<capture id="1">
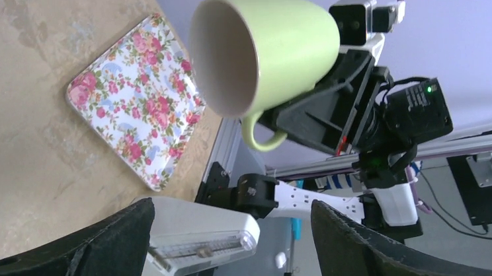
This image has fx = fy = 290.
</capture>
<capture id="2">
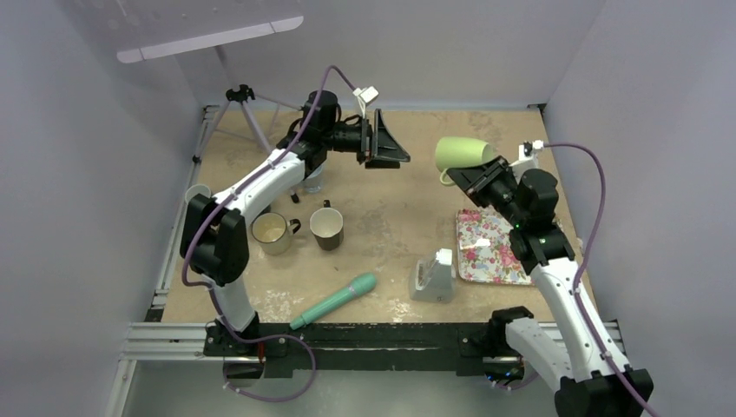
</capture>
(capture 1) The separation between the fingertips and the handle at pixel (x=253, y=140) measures 3.4 inches.
